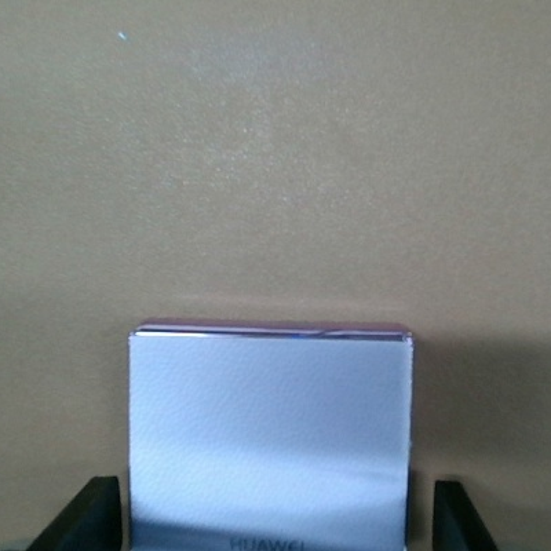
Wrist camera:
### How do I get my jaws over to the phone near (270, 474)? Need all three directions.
left 0.2 cm, then up 1.6 cm, then back 2.2 cm

